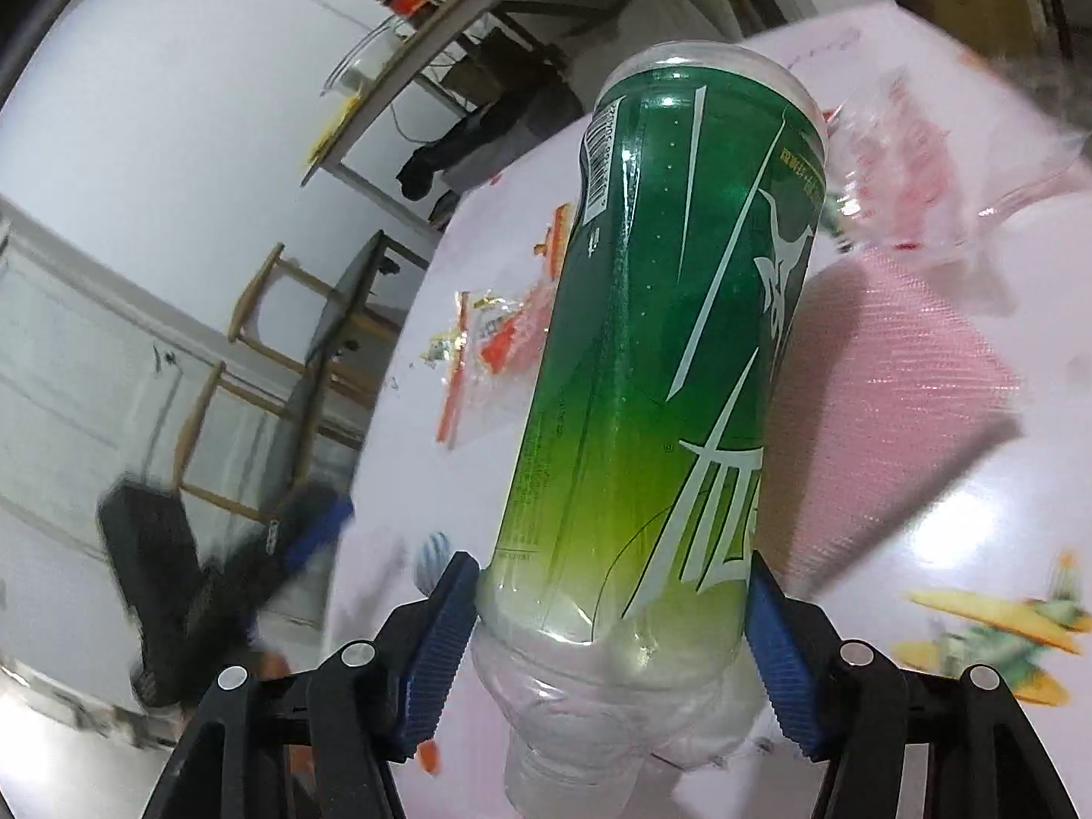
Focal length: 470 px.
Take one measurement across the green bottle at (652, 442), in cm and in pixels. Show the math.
Real span ≈ 5.1 cm
Edges: (529, 414), (760, 467)
Span in the image = sqrt((760 - 529)^2 + (467 - 414)^2) = 237 px
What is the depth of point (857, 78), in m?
0.192
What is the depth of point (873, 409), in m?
0.131
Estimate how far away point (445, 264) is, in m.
0.445
